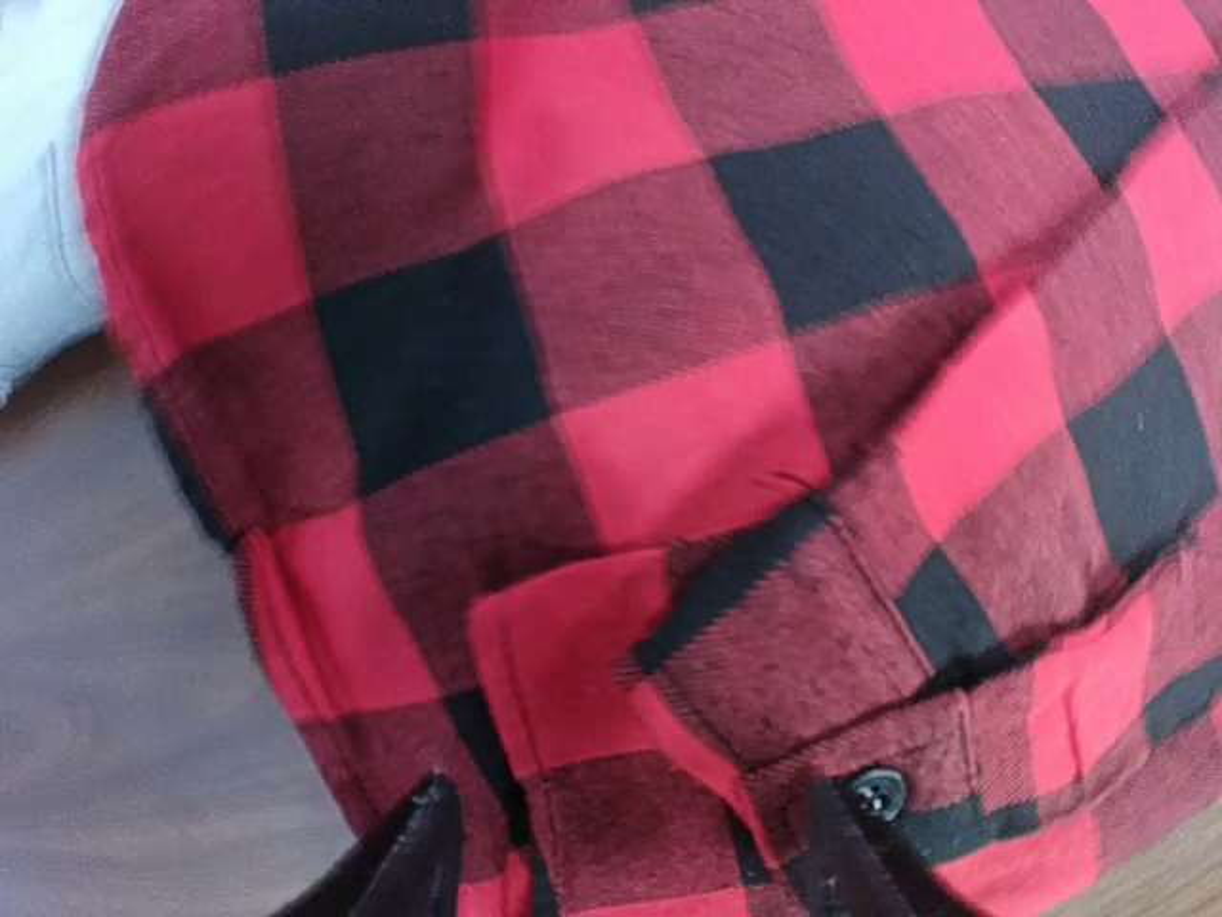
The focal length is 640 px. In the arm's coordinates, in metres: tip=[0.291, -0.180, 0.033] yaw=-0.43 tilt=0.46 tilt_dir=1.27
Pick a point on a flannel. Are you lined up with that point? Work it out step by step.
Flannel: at (684, 405)
Spot straight below the gripper: (638, 779)
Error right in the picture ~ 0.008 m
Error up in the picture ~ 0.065 m
Picture right, in the arm's axes = (cos(yaw), sin(yaw)) = (cos(-0.43), sin(-0.43)) = (0.909, -0.417)
Picture up, in the arm's axes = (-sin(yaw), cos(yaw)) = (0.417, 0.909)
Move = error right * picture right + error up * picture up = 0.008 * (0.909, -0.417) + 0.065 * (0.417, 0.909) = (0.034, 0.056) m
Target = tip + move = (0.291, -0.180) + (0.034, 0.056) = (0.325, -0.124) m
Distance to move = sqrt(0.034**2 + 0.056**2) = 0.066 m
Lined up (within 0.02 m)? 0.066 >= 0.02, so no
